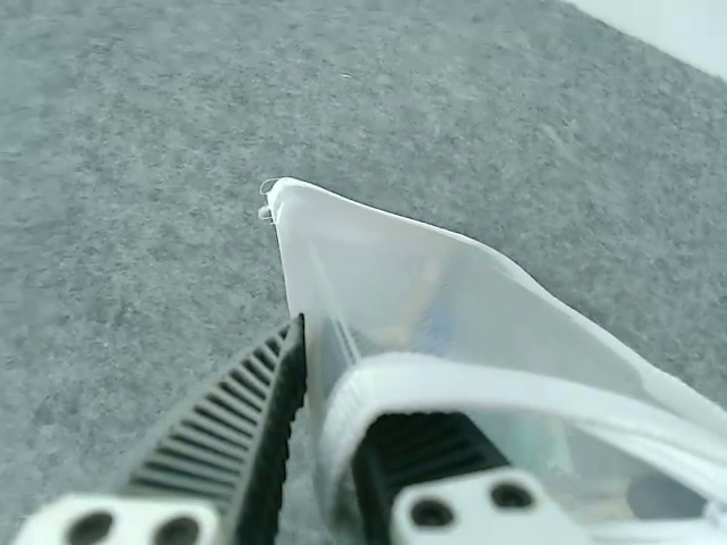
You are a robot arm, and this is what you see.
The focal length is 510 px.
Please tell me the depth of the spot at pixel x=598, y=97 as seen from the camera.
35.5 cm
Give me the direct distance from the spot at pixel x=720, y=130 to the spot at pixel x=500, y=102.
16.1 cm
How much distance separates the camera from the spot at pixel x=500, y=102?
34.0 cm
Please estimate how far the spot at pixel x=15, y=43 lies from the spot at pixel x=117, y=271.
15.2 cm
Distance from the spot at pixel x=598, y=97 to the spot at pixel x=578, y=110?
2.0 cm
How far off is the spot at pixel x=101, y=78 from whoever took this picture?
29.3 cm
